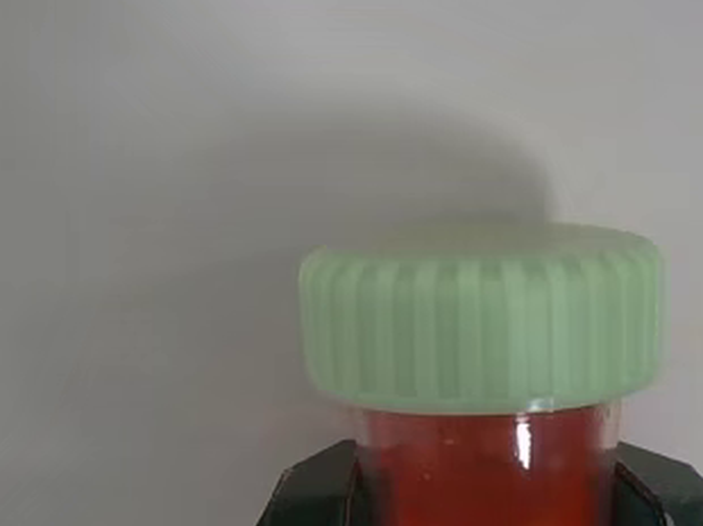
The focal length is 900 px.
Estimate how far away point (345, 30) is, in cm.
9.6
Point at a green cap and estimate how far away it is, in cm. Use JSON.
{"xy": [456, 316], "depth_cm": 7.2}
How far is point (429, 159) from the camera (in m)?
0.100
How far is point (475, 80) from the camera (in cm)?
9.7
